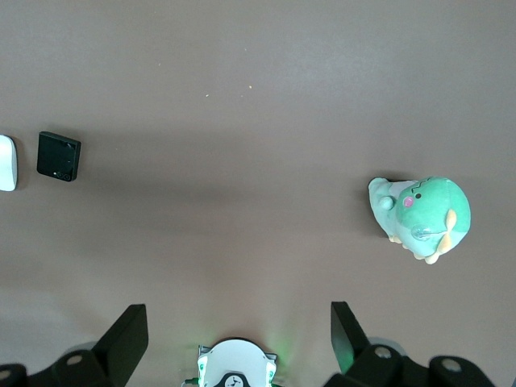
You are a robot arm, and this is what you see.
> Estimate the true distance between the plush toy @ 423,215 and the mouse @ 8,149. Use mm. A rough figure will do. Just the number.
743
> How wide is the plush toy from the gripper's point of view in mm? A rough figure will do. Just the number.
158
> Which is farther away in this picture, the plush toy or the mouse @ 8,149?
mouse
